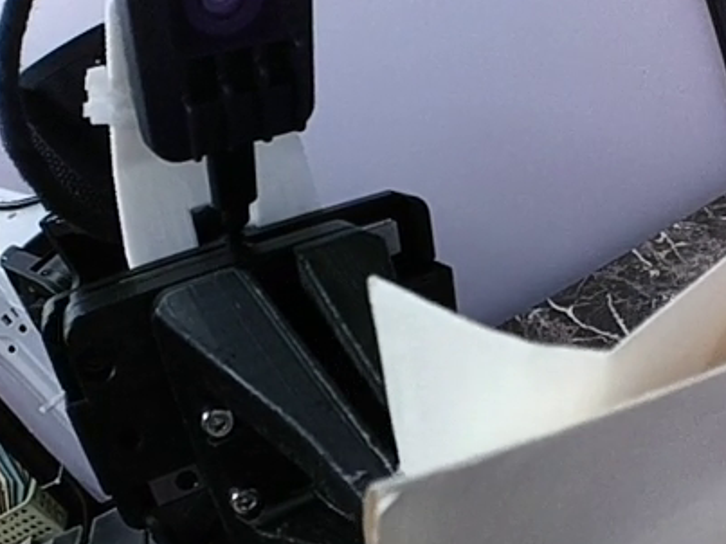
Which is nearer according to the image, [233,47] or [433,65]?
[233,47]

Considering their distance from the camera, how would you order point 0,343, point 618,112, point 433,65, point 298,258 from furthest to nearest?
point 618,112, point 433,65, point 0,343, point 298,258

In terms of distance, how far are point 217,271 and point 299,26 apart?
5.1 centimetres

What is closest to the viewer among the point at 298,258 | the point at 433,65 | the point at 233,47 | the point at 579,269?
the point at 233,47

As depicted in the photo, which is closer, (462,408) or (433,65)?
(462,408)

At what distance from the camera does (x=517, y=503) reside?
64mm

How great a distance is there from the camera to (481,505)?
0.062 meters

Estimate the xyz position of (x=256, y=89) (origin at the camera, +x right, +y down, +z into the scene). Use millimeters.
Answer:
(-20, -35, 113)

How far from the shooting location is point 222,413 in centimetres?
12.2

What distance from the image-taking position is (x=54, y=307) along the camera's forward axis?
0.128m

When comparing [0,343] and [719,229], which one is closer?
[0,343]

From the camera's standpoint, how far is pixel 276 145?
14.4 centimetres

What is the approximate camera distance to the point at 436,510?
0.198ft

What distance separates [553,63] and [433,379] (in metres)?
0.626

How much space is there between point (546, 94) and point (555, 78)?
0.070 feet

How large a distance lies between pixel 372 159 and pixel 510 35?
19.8 centimetres

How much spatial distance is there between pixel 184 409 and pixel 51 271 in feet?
0.535

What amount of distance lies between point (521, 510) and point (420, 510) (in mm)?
14

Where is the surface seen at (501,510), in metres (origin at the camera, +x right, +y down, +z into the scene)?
(0.015, 0.026, 0.064)

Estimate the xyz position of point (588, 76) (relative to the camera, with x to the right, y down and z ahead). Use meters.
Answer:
(0.248, -0.220, 0.634)

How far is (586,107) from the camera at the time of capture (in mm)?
647

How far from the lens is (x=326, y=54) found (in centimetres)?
58.4

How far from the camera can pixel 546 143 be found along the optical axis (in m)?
0.654
